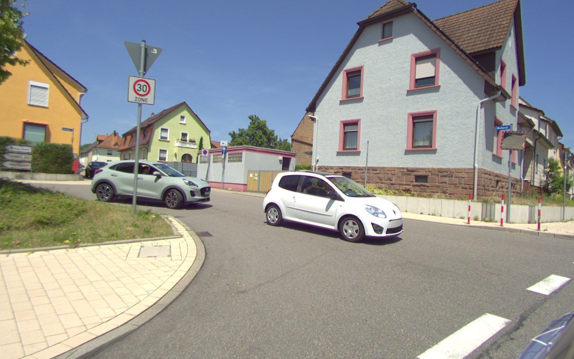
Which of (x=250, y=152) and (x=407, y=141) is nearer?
(x=407, y=141)

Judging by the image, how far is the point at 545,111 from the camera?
25.2 meters

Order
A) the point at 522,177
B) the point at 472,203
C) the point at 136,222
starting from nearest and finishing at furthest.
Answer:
the point at 136,222
the point at 472,203
the point at 522,177

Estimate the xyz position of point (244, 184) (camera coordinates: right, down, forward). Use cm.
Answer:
(-320, 33, 2447)

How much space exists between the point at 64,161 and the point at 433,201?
20.4 meters

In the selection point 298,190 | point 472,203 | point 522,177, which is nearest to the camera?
point 298,190

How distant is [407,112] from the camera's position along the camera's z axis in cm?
1627

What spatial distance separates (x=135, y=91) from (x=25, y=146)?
1576 cm

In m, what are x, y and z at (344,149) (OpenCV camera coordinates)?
(3.15, -1.58, 18.62)

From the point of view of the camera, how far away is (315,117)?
20.1m

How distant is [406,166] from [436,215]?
133 inches

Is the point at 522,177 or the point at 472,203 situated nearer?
the point at 472,203

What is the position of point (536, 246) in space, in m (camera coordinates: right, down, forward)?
(5.89, 1.52, 8.06)

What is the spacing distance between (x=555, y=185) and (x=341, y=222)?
26.6m

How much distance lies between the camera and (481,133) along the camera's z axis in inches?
552

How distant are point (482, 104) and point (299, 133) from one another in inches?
878

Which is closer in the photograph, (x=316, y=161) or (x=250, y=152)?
(x=316, y=161)

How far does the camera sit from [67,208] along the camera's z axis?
7.24 meters

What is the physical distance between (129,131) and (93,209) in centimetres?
5133

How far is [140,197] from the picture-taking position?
11.2m

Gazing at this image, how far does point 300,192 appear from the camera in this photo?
27.4 feet

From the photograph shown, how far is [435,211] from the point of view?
1457cm

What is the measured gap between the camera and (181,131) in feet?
154
